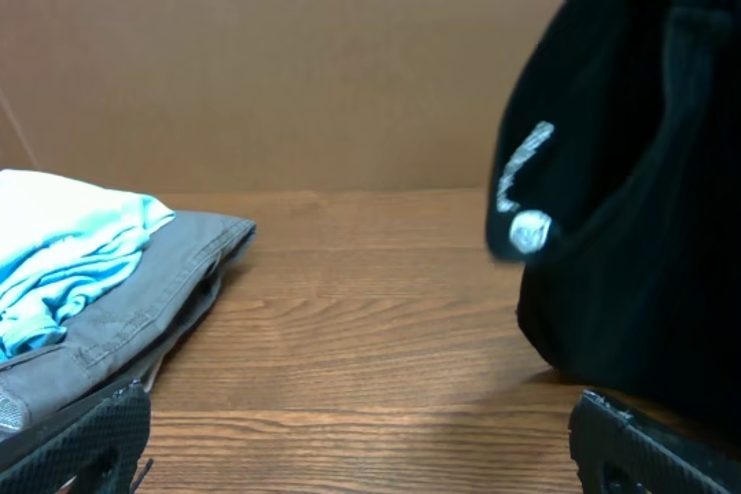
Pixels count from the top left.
to line up with the gripper, the black fabric at pixel x=659, y=303 should go in the frame to the left.
Of the small white logo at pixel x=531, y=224 and the grey garment at pixel x=132, y=324, the object with the larger distance to the gripper's fingertips is the grey garment.
Toward the small white logo, the black fabric at pixel x=659, y=303 must move in the image in this vertical direction: up.
